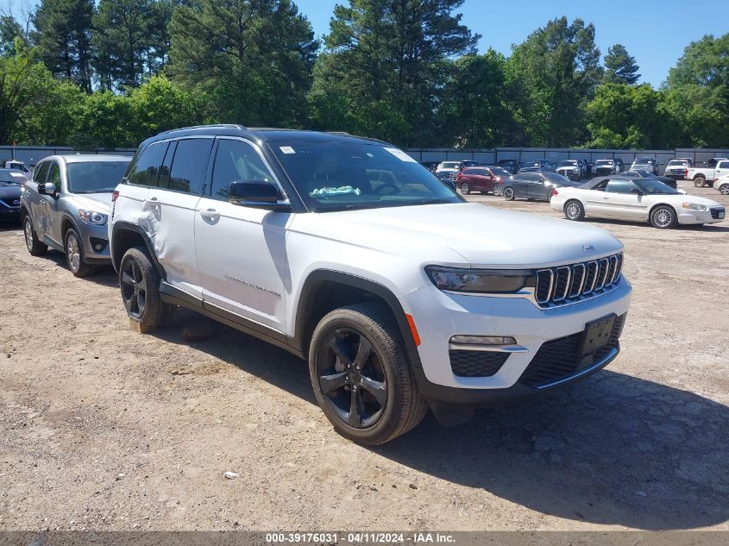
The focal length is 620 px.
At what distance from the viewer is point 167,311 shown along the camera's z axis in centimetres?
602

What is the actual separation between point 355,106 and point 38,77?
26.6m

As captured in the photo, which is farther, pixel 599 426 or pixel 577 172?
pixel 577 172

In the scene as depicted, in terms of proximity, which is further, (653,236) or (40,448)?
(653,236)

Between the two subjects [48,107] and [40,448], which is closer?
[40,448]

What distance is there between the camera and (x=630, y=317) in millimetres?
7125

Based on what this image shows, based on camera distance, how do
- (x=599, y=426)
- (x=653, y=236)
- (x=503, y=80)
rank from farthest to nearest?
(x=503, y=80), (x=653, y=236), (x=599, y=426)

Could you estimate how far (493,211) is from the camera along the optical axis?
4.58 m

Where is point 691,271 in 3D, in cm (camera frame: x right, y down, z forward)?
(549, -3, 1039)

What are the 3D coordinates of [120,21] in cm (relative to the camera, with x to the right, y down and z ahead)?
(-2653, -2728, 6731)

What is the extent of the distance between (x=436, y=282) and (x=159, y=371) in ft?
9.49

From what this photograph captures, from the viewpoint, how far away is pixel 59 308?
723cm

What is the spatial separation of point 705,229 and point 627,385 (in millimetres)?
14183

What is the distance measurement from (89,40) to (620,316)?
248ft

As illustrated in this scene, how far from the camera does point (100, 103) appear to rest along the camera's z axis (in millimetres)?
43438

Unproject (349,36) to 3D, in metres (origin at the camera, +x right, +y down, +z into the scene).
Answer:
(-1.34, -21.65, 56.72)

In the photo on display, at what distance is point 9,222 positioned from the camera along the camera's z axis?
15.2 meters

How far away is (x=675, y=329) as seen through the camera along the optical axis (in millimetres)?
6691

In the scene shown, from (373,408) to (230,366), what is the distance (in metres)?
1.90

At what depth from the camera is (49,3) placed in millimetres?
65500

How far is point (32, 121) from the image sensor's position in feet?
143

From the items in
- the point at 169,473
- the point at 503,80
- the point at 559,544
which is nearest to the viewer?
the point at 559,544

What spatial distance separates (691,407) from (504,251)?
2.34 meters
